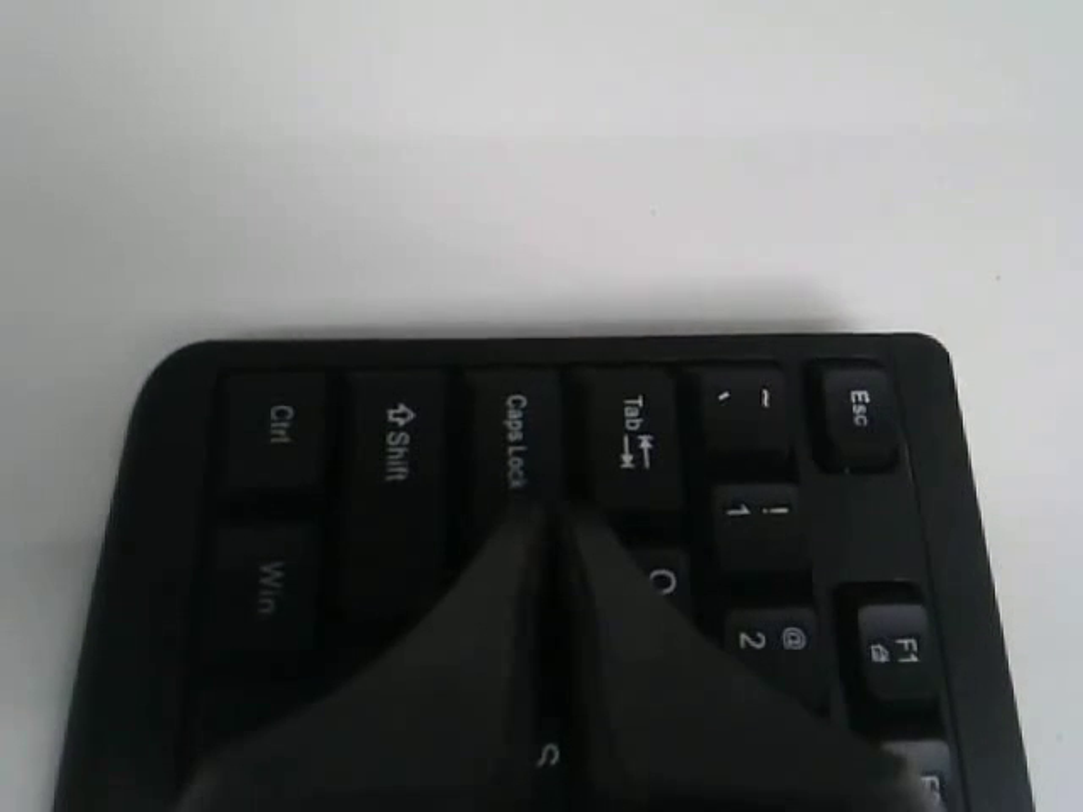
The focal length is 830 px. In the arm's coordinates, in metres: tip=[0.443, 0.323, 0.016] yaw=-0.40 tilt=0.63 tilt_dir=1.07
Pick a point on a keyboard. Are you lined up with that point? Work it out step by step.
Keyboard: pixel (278, 423)
Spot straight below the gripper: (534, 605)
Error right in the image ≈ -0.043 m
Error up in the image ≈ 0.027 m
Image right, in the arm's axes = (cos(yaw), sin(yaw)) = (cos(-0.40), sin(-0.40)) = (0.921, -0.389)
Image up, in the arm's axes = (-sin(yaw), cos(yaw)) = (0.389, 0.921)
Move = error right * image right + error up * image up = -0.043 * (0.921, -0.389) + 0.027 * (0.389, 0.921) = (-0.029, 0.042) m
Target = tip + move = (0.443, 0.323) + (-0.029, 0.042) = (0.414, 0.365) m
Length of the move = sqrt((-0.029)^2 + 0.042^2) = 0.051 m
Lined up (within 0.02 m)? 0.051 >= 0.02, so no
